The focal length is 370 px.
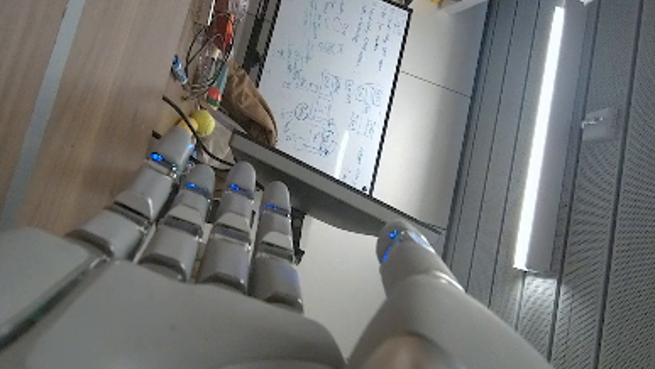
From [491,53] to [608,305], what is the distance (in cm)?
168.0

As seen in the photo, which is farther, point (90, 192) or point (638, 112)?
point (638, 112)

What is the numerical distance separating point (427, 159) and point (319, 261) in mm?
942

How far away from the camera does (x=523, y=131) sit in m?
2.146

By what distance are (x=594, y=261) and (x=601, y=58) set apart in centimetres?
85.8

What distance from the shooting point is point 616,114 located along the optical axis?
5.438 ft

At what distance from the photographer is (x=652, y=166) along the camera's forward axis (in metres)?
1.473

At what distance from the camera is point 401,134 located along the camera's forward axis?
250.2cm

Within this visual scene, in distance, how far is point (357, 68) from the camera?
2185 mm

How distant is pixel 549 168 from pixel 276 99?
1.353m

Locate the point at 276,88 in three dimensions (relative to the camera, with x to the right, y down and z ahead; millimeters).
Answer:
(-288, -483, 2050)

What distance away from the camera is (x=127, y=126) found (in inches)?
14.10

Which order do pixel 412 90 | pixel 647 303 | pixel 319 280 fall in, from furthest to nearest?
pixel 412 90 → pixel 319 280 → pixel 647 303

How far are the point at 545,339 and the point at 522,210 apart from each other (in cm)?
58.8

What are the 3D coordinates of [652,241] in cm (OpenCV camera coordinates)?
(111.4, 18.4, 139.9)

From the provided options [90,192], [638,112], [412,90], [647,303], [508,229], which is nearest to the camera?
[90,192]

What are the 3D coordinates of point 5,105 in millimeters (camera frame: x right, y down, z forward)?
(-160, -36, 174)

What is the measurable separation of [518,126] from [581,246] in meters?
0.766

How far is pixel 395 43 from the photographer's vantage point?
2.262 meters

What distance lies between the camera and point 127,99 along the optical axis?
34.1 cm

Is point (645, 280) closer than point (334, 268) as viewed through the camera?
Yes

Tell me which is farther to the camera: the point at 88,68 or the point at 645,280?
the point at 645,280

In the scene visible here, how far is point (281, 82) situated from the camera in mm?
2060
